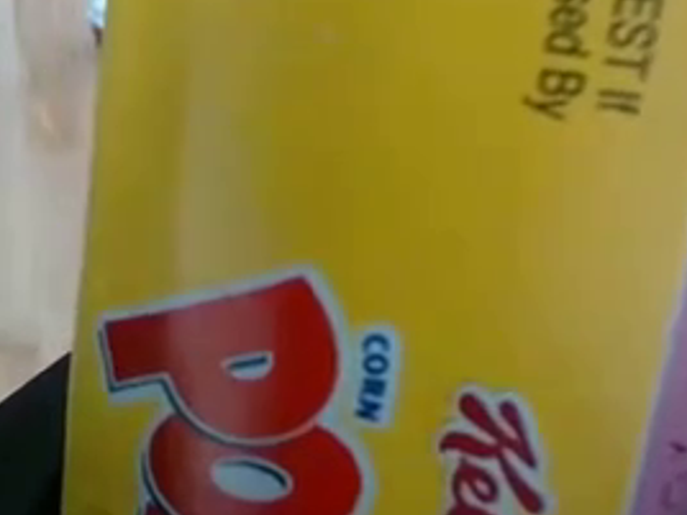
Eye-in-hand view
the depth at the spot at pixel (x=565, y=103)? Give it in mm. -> 50 mm or so.
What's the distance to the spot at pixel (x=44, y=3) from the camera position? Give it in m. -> About 0.406 m.
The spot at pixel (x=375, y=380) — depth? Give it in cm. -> 5.5 cm from the camera.
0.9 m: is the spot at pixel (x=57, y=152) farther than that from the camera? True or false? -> False.
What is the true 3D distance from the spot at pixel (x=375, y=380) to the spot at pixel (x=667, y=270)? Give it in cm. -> Close to 1.8 cm.
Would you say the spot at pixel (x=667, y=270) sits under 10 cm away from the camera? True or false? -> True.
